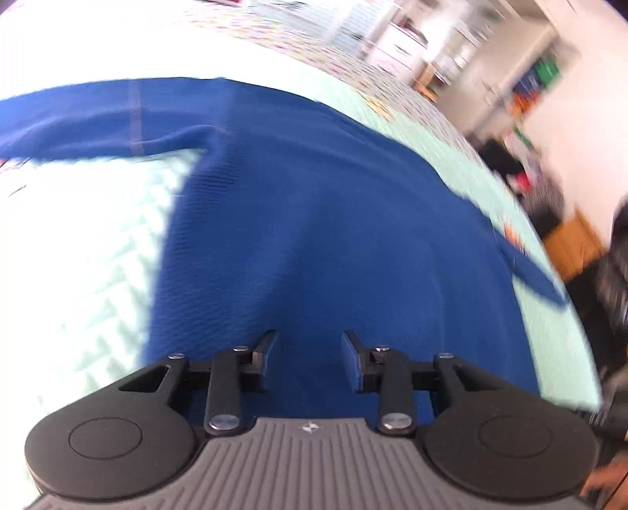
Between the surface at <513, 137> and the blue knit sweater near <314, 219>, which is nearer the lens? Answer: blue knit sweater near <314, 219>
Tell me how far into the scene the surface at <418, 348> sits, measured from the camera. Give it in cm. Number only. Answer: 19
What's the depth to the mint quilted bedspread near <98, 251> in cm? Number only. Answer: 14
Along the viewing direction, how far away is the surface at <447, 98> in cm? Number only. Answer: 248
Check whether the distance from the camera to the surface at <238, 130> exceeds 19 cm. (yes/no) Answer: Yes
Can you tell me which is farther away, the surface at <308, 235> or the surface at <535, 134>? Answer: surface at <535, 134>
